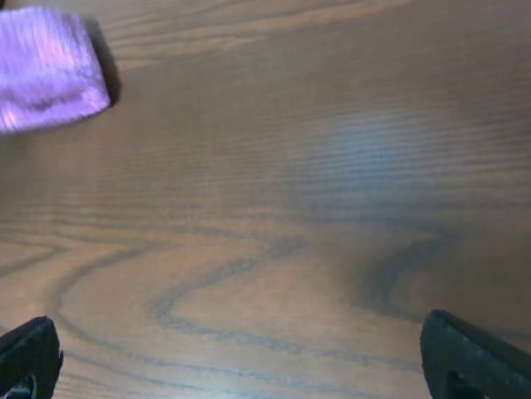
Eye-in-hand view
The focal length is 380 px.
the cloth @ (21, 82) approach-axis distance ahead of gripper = 26.2 centimeters
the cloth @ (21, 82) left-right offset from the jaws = 18.3 centimeters to the left
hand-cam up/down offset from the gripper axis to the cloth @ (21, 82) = 3.5 centimeters up
